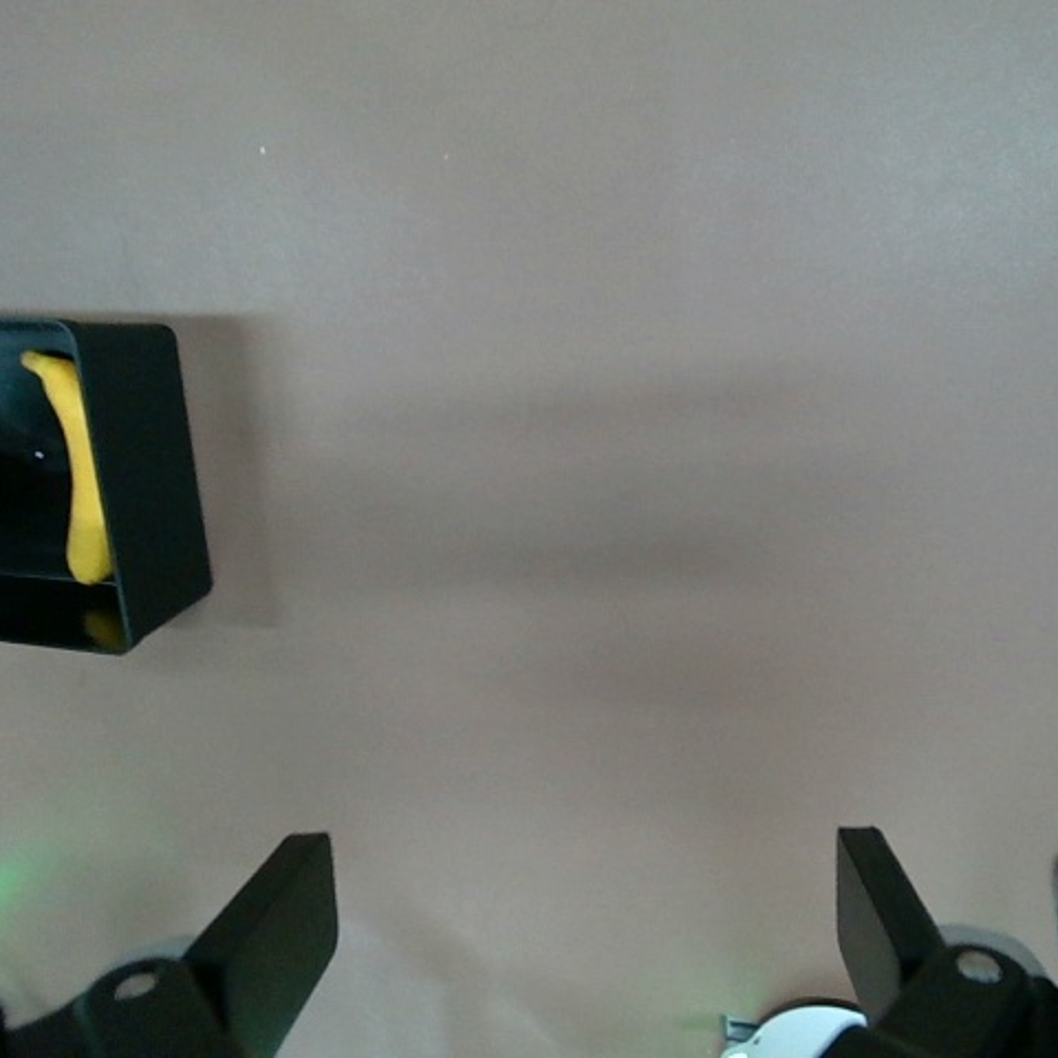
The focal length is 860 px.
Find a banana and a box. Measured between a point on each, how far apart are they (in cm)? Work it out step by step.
Banana: at (91, 560), depth: about 66.5 cm
Box: at (3, 585), depth: about 73.1 cm
Offset in the image plane: about 12.2 cm
Depth offset = 73.1 - 66.5 = 6.6 cm
Total distance = sqrt(offset in the image plane^2 + depth offset^2) = sqrt(12.2^2 + 6.6^2) = 13.9 cm
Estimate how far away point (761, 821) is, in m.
0.654
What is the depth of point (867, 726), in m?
0.611
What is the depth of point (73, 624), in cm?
66.8
